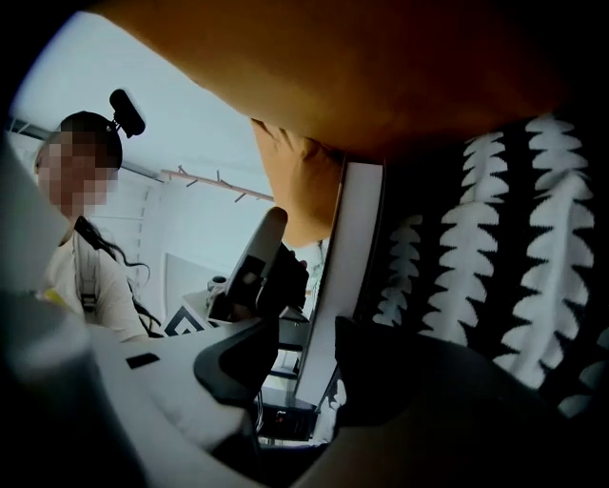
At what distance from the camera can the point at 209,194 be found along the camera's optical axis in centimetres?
157.8

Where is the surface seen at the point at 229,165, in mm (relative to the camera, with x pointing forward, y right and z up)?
(913, -563, 577)

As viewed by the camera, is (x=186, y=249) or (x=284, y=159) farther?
(x=186, y=249)

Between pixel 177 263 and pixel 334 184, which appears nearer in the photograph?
pixel 334 184

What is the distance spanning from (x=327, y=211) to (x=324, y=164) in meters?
0.079

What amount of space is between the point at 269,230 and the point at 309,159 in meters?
0.142

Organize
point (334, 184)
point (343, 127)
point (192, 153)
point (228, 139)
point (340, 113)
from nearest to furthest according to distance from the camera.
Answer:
point (340, 113) → point (343, 127) → point (334, 184) → point (228, 139) → point (192, 153)

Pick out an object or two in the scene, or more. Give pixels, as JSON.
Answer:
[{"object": "patterned throw", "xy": [515, 237]}]

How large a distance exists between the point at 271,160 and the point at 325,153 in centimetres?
18.0

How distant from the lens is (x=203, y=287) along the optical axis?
1.822m

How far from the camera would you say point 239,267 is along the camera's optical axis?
0.132 m

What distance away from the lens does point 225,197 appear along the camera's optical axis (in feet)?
5.209

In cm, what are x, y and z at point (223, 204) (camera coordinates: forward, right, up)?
(159.6, -102.1, 48.2)

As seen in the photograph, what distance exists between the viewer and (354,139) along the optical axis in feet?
0.504

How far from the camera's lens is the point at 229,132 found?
539mm

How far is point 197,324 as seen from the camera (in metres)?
0.102

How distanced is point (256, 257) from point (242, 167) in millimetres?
1055

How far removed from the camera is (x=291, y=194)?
259 mm
